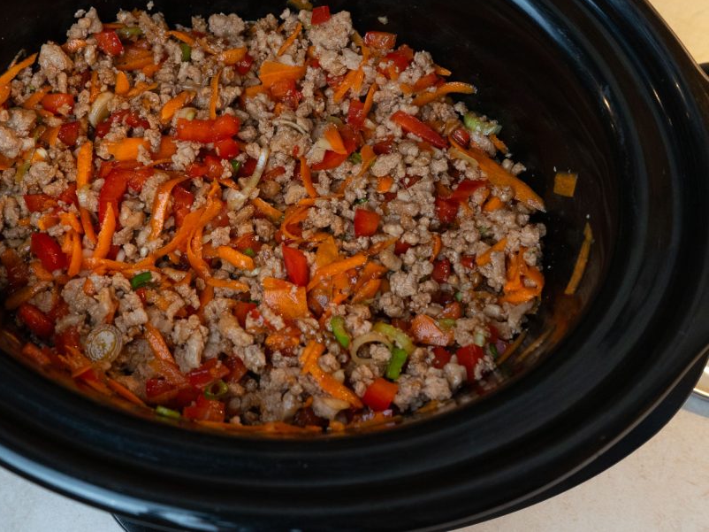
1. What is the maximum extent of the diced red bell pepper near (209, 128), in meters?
Estimated 0.024 m.
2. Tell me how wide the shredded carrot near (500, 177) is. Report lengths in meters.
Approximately 0.006 m.
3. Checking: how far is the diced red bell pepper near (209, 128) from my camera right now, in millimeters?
Looks like 483 mm.
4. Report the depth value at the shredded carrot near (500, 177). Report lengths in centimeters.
The shredded carrot near (500, 177) sits about 48.3 cm away.
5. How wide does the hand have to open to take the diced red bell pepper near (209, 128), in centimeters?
Somewhere near 0.9 cm.
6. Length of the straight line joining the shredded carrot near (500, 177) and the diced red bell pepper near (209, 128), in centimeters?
About 11.2 cm apart.
